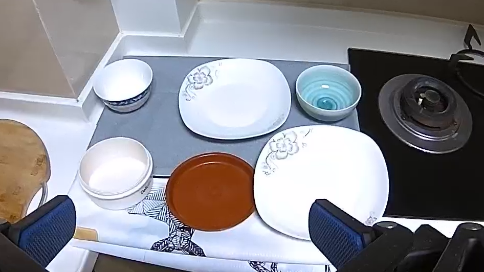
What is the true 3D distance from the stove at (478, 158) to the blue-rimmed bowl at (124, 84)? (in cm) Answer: roughly 68.6 cm
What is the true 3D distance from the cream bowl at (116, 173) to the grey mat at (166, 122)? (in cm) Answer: roughly 14.5 cm
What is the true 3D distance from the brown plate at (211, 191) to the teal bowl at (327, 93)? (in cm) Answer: roughly 29.5 cm
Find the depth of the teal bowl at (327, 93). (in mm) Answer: roughly 698 mm
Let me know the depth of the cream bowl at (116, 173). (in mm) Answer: roughly 626 mm
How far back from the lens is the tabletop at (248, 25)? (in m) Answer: roughly 0.891 m
